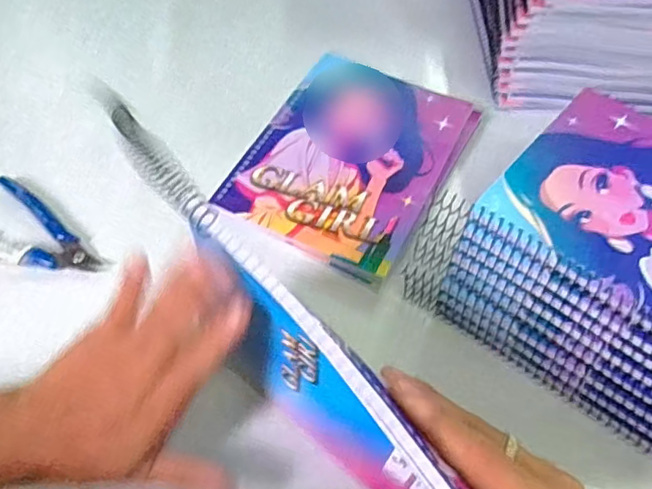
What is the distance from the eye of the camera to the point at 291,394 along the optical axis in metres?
0.354

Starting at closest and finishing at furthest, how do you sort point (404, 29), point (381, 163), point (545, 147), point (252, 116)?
1. point (545, 147)
2. point (381, 163)
3. point (252, 116)
4. point (404, 29)

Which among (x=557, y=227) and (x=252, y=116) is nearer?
(x=557, y=227)

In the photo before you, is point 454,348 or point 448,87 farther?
point 448,87

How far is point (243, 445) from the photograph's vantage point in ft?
1.142

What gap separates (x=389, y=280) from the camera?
0.407 meters

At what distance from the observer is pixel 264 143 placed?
0.467 meters

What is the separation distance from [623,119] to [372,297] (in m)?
0.209

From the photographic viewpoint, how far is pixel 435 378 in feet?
1.262

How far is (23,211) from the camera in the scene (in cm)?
43.5

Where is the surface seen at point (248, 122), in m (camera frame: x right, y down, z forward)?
(-0.069, -0.108, 0.504)

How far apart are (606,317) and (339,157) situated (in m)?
0.232

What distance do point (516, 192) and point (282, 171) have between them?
18.4cm

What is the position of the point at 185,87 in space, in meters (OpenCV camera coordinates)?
(-0.131, -0.146, 0.531)

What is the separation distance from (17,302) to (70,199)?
95 millimetres

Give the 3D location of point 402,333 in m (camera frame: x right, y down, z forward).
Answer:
(0.053, 0.062, 0.399)

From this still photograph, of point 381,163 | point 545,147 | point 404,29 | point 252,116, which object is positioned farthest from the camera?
point 404,29

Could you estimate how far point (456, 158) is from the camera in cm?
46.9

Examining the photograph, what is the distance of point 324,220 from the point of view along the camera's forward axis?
16.74 inches

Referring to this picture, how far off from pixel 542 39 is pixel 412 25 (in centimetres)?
16.3

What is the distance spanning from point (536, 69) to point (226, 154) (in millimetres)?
275

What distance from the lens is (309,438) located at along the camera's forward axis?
35.1cm
